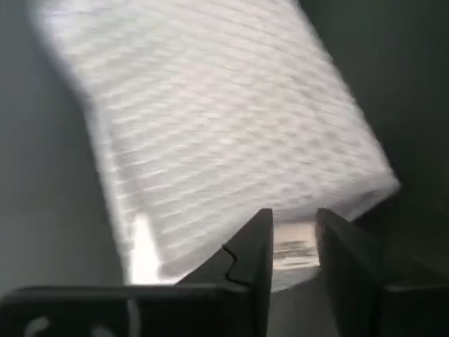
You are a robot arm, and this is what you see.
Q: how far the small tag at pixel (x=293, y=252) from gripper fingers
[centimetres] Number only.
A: 4
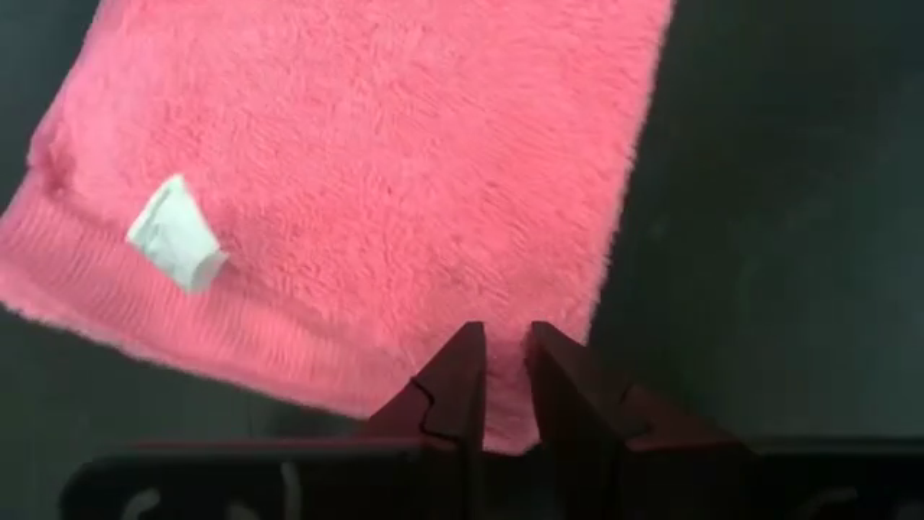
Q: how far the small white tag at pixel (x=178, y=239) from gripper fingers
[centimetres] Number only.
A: 9
